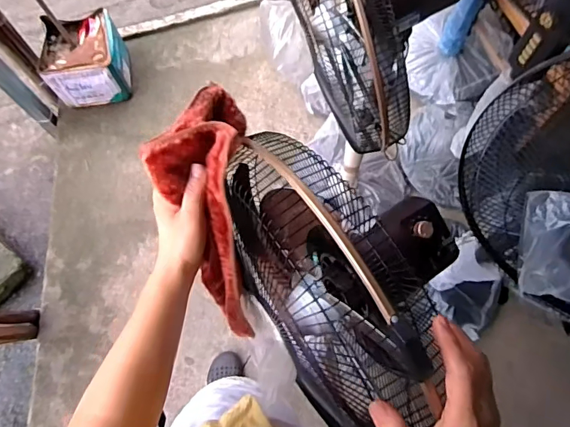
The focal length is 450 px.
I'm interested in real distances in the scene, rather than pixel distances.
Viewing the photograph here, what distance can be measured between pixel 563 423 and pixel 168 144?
4.742 feet

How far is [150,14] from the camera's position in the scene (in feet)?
7.938

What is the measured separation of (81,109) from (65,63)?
189 millimetres

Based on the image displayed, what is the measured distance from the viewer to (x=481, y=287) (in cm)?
137.2

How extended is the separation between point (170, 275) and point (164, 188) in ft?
0.282

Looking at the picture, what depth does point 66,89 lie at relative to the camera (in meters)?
1.506

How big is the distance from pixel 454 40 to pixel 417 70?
0.520 ft

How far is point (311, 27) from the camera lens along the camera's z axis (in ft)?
2.258

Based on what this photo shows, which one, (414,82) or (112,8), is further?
(112,8)

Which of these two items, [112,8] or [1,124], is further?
[112,8]

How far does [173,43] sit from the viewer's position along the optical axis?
170.6cm

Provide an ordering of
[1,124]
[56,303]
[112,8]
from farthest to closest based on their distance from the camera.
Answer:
1. [112,8]
2. [1,124]
3. [56,303]

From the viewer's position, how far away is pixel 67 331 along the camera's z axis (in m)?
1.391

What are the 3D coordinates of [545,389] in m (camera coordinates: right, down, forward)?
(0.776, 0.525, 1.340)

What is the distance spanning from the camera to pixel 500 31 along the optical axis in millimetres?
1616

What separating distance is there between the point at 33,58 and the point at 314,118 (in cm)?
94.0

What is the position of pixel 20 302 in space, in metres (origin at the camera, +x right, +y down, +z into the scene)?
(-0.989, 0.335, 1.686)

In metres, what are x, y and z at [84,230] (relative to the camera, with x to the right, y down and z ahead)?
(-0.657, 0.056, 1.479)

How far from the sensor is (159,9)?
7.752 ft

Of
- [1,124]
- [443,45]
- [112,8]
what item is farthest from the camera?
[112,8]

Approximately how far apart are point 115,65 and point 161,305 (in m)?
1.273

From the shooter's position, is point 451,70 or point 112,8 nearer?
point 451,70

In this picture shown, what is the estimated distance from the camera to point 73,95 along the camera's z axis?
153.8 cm
